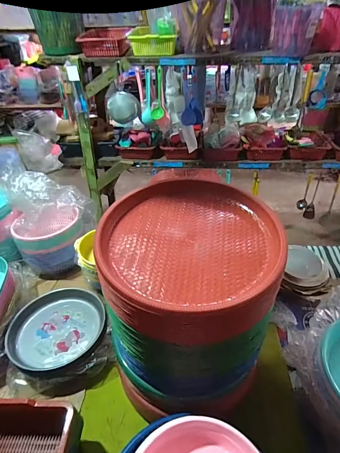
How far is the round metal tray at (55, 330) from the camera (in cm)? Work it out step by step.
Edge pixels: (6, 330), (105, 330)
True span: about 32.2 cm
Apparent span = 105 - 6 = 99 px
Focal length: about 300 px
Depth = focal length * true span / apparent span = 300 * 32.2 / 99 = 97.6 cm
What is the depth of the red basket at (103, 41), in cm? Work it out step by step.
Edge pixels: (76, 41), (129, 41)
True span: about 26.7 cm
Apparent span = 129 - 76 = 53 px
Depth = focal length * true span / apparent span = 300 * 26.7 / 53 = 151.1 cm
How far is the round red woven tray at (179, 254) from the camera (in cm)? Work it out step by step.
Edge pixels: (94, 245), (287, 245)
True span: about 41.5 cm
Apparent span = 287 - 94 = 193 px
Depth = focal length * true span / apparent span = 300 * 41.5 / 193 = 64.5 cm
